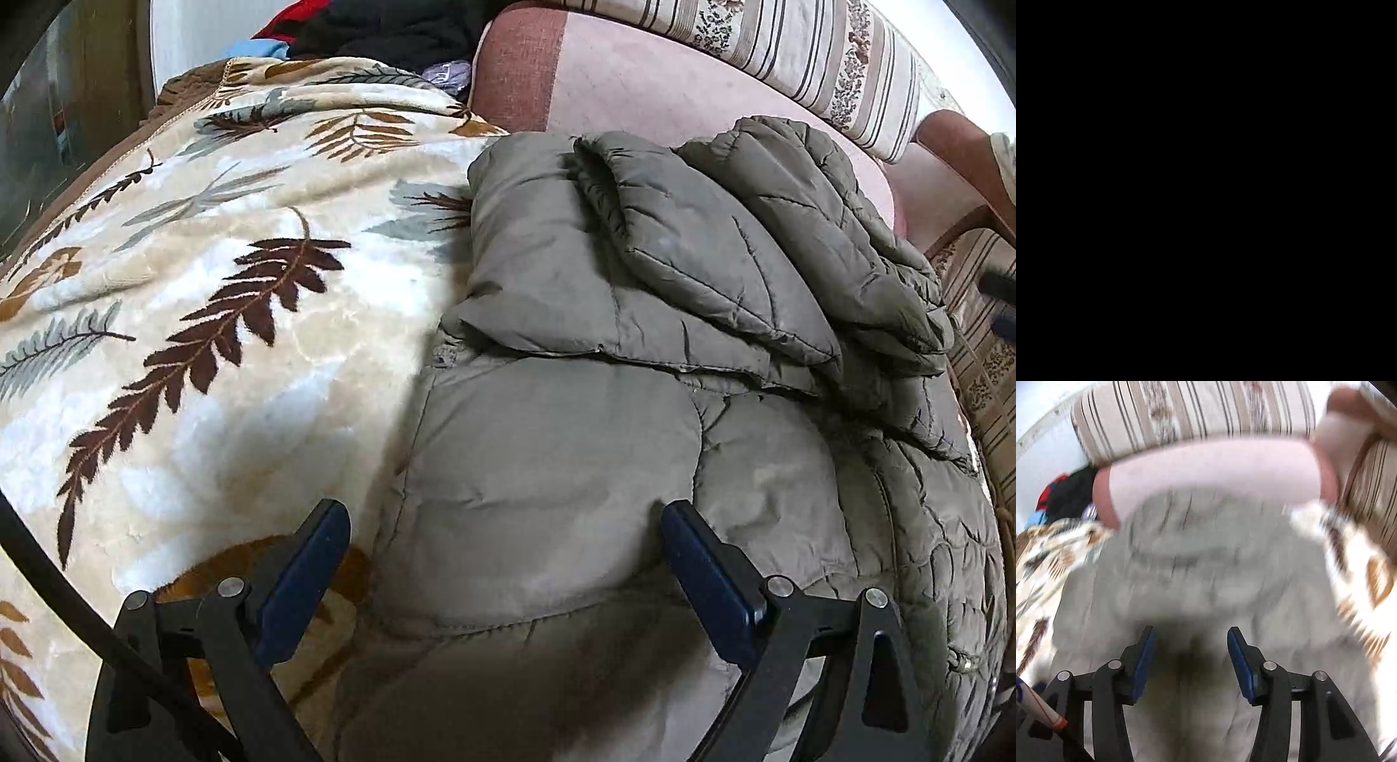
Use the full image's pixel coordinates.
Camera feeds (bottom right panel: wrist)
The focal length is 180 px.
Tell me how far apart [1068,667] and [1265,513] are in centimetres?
40.8

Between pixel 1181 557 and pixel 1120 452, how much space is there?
17.44 inches

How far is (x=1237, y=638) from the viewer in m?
0.097

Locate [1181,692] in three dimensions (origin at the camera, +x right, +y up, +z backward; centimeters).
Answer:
(-2.7, -14.4, -17.8)

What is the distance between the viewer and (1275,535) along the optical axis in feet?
0.793

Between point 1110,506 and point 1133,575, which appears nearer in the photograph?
point 1133,575

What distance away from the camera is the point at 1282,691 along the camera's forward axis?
55 mm

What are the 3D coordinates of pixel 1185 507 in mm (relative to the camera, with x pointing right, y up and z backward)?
(-32, 99, -267)

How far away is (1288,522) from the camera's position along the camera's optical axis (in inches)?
10.52

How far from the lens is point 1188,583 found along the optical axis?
8.13 inches

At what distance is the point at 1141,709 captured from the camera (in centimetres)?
16.3

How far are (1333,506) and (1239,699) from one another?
60.2 centimetres

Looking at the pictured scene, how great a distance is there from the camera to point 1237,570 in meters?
0.205

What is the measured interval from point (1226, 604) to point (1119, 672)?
0.519 ft

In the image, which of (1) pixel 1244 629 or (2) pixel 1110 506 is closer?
(1) pixel 1244 629

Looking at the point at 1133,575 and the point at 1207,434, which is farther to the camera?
the point at 1207,434

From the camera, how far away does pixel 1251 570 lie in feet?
0.678
